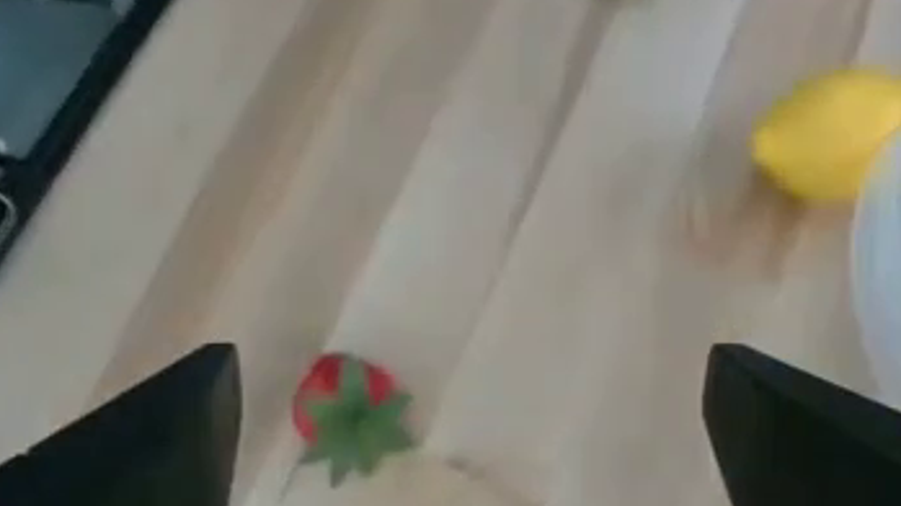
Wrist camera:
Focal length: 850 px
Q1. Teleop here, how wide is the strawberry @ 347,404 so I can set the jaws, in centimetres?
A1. That'd be about 3.7 cm.

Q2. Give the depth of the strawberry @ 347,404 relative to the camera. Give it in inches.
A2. Close to 10.8 in.

